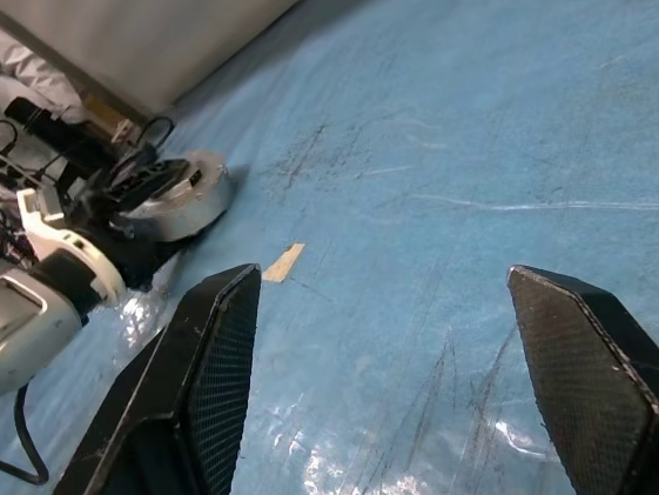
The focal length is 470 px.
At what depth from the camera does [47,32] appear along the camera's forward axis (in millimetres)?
830

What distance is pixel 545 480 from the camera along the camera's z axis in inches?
4.39

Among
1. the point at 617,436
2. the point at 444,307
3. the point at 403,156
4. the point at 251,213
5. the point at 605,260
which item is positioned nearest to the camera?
the point at 617,436

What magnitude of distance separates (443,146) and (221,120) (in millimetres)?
376

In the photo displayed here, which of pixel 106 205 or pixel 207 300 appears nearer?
pixel 207 300

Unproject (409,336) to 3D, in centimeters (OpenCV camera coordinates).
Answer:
(2.9, 3.2, 16.4)

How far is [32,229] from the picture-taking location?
1.009 ft

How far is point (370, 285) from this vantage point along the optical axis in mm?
192

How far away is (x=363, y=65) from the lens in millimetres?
317

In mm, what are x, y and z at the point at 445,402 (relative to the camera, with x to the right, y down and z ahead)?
(36, 48, 141)

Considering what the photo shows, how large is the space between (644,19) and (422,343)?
144mm

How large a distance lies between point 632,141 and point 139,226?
0.307m

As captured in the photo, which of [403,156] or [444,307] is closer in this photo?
[444,307]

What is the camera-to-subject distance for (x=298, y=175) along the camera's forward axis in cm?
29.3

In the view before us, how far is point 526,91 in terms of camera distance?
18.7 centimetres

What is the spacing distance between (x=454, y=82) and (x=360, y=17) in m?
0.192

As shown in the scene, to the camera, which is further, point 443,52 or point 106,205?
point 106,205

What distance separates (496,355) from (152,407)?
0.106 meters

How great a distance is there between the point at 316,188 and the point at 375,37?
14.0 centimetres

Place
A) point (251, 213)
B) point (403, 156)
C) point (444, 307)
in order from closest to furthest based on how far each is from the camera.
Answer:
point (444, 307)
point (403, 156)
point (251, 213)

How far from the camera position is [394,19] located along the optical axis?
32.1 cm

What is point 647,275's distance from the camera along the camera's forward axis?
0.391 ft

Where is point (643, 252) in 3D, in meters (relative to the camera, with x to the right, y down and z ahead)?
(0.086, 0.001, 0.123)
